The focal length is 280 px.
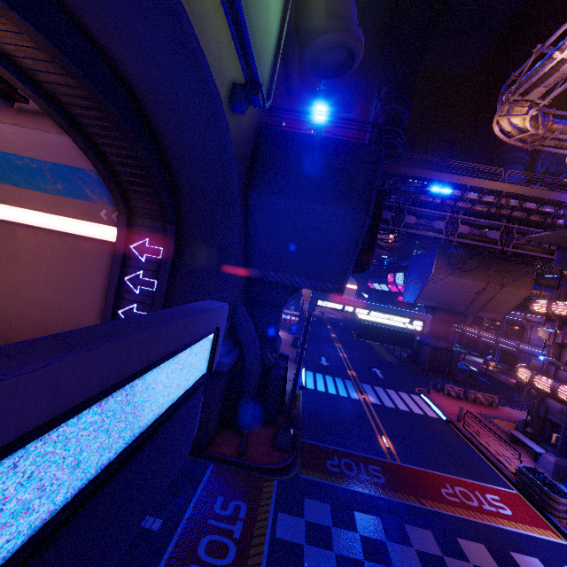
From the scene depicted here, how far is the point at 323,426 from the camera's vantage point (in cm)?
1591

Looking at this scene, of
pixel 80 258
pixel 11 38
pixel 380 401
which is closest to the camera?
pixel 11 38

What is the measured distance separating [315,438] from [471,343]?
177 ft

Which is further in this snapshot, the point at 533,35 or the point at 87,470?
the point at 533,35

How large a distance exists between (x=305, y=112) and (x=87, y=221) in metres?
10.8

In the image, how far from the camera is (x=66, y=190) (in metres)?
11.9

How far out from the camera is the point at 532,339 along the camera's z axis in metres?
41.2

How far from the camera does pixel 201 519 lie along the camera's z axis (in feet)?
28.8

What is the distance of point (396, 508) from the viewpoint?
10898mm

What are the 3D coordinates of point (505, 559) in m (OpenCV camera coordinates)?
(7.49, 9.32, 9.57)

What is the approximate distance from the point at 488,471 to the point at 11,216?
86.6 feet

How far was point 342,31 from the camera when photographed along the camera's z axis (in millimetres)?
10836

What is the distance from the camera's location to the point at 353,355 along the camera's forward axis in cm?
3388

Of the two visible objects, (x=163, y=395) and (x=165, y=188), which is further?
(x=165, y=188)

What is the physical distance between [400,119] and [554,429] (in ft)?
197

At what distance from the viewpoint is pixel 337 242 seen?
12.2 m

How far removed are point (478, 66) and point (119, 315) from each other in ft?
321

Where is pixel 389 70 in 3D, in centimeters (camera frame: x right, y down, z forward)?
(2356, -4742, 6309)

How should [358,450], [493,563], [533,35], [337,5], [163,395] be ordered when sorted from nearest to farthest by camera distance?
[163,395] < [493,563] < [337,5] < [358,450] < [533,35]

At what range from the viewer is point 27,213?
12875 mm

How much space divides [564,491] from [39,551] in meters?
19.3

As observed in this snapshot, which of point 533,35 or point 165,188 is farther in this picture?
point 533,35

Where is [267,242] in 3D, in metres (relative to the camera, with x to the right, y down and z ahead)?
(-0.71, -1.89, 13.02)
